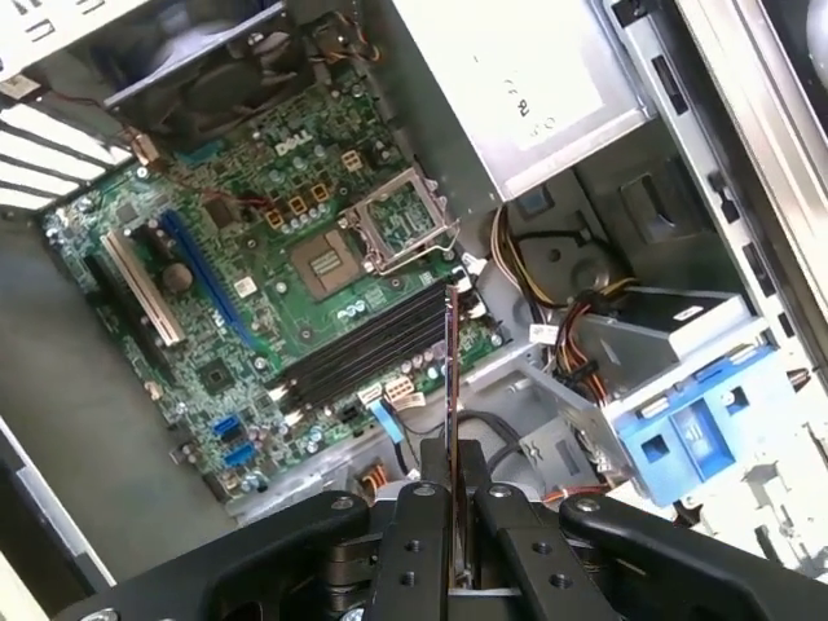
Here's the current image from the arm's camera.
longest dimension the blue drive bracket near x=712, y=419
8.2 cm

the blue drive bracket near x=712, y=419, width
4.4 cm

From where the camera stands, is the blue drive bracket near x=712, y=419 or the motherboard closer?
The blue drive bracket

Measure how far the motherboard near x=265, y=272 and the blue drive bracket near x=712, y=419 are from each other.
28.7 cm

